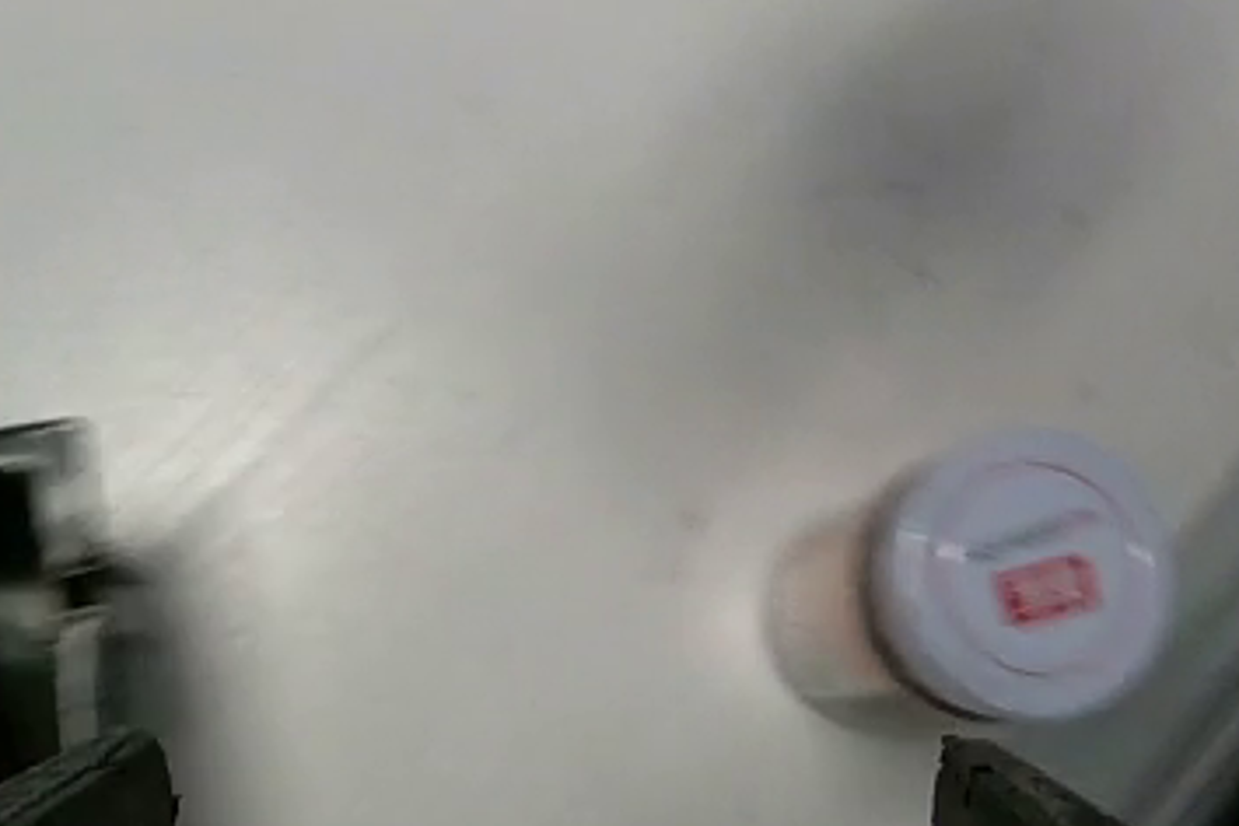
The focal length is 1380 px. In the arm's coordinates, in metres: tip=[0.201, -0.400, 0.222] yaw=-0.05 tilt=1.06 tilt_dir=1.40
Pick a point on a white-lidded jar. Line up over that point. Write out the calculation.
White-lidded jar: pixel (995, 589)
Where the gripper would land: (416, 807)
Gap right in the image ≈ 0.109 m
Gap up in the image ≈ 0.043 m
Image right, in the arm's axes = (cos(yaw), sin(yaw)) = (cos(-0.05), sin(-0.05)) = (0.999, -0.050)
Image up, in the arm's axes = (-sin(yaw), cos(yaw)) = (0.050, 0.999)
Move = gap right × image right + gap up × image up = 0.109 × (0.999, -0.050) + 0.043 × (0.050, 0.999) = (0.111, 0.038) m
Goal = tip + move = (0.201, -0.400) + (0.111, 0.038) = (0.312, -0.362) m
Distance to move = √(0.111² + 0.038²) = 0.117 m
Lined up before moving (within 0.02 m)? 0.117 ≥ 0.02, so no
